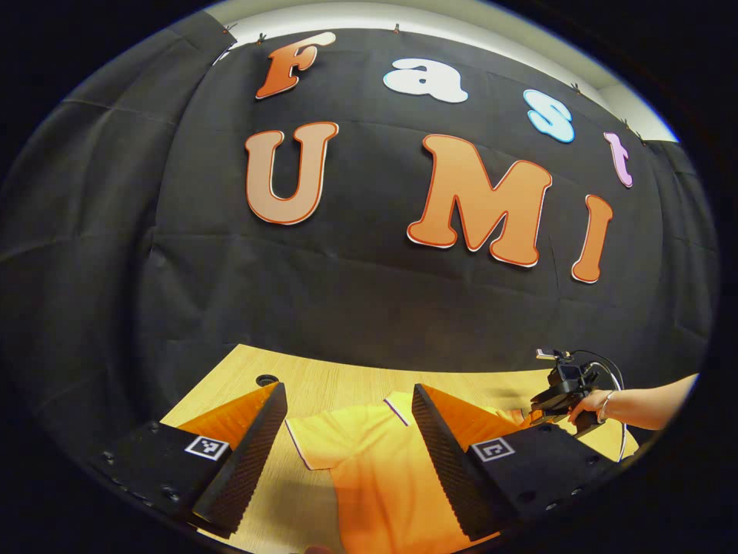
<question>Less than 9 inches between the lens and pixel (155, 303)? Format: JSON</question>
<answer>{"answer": false}</answer>
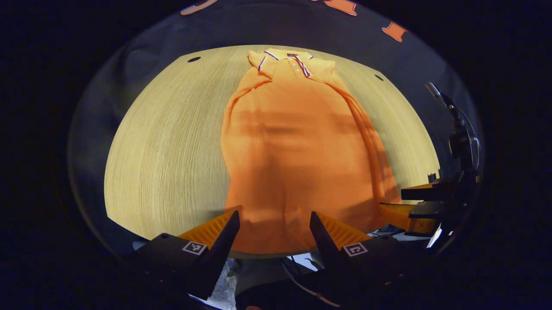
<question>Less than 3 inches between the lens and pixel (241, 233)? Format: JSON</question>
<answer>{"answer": false}</answer>
